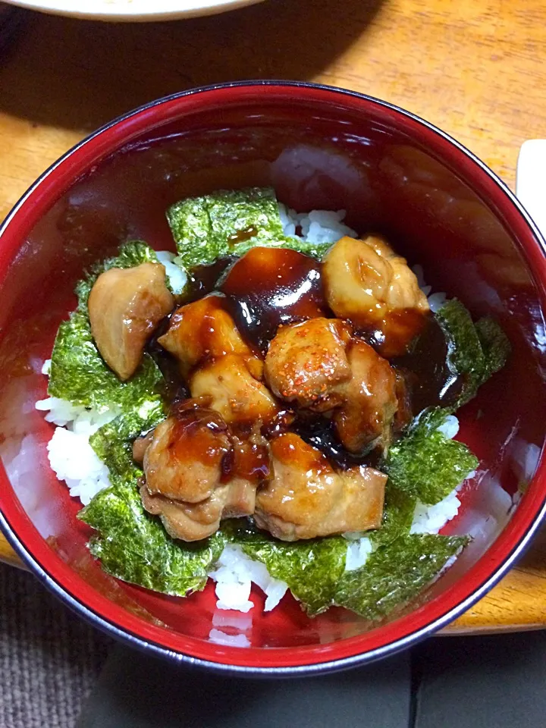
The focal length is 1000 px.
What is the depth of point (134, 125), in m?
0.240
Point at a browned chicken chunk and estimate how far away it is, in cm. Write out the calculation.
Position in the image: (200, 472)
Opposite edges: (142, 501), (264, 439)
Size in pixels = sqrt((264 - 142)^2 + (501 - 439)^2) = 137 px
Physical size ≈ 3.2 cm
Depth = focal length * physical size / size in pixels = 1000 * 3.2 / 137 = 23.4 cm
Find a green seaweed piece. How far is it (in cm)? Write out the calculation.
Position in the image: (136, 526)
Opposite edges: (105, 425), (169, 593)
Size in pixels = sqrt((169 - 105)^2 + (593 - 425)^2) = 180 px
Physical size ≈ 4.4 cm
Depth = focal length * physical size / size in pixels = 1000 * 4.4 / 180 = 24.4 cm
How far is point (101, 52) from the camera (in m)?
0.279
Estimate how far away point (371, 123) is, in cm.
24.4
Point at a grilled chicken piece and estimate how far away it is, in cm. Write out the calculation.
Position in the image: (316, 494)
Opposite edges: (258, 491), (381, 504)
Size in pixels = sqrt((381 - 258)^2 + (504 - 491)^2) = 124 px
Physical size ≈ 2.9 cm
Depth = focal length * physical size / size in pixels = 1000 * 2.9 / 124 = 23.4 cm
